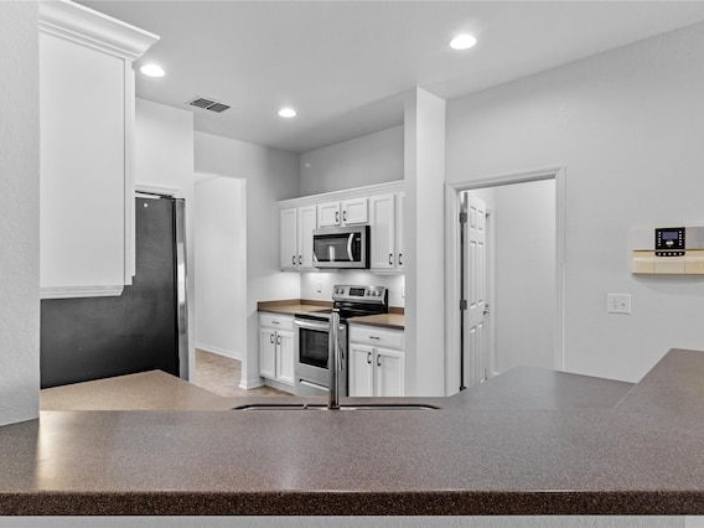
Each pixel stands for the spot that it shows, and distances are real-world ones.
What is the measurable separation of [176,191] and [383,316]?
2127 millimetres

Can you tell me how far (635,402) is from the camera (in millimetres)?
962

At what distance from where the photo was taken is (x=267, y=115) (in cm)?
399

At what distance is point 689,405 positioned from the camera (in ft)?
3.07

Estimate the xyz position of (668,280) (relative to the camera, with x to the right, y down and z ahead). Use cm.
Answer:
(179, 9, 260)

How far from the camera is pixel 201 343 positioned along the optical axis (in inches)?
282

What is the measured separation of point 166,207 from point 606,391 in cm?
300

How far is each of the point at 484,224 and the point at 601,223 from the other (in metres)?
1.44

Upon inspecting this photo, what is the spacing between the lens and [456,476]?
23.5 inches

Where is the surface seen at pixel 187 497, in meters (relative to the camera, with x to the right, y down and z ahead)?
(-0.20, 0.28, 0.54)

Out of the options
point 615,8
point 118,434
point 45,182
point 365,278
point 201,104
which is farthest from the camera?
point 365,278

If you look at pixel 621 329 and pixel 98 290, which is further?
pixel 621 329

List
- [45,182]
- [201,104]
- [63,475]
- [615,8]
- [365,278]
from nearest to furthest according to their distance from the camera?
[63,475], [45,182], [615,8], [201,104], [365,278]

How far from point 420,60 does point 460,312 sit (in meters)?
1.93

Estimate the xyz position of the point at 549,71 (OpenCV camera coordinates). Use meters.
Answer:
(1.33, -1.30, 3.07)

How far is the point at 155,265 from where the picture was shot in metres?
3.25

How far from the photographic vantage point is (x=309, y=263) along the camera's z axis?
4900 millimetres

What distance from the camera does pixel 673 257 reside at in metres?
2.54

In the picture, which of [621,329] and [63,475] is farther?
[621,329]

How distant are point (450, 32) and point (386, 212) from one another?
1.78 meters

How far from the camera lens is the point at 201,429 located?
2.51 feet

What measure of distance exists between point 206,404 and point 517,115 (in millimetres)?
2794

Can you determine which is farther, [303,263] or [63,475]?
[303,263]
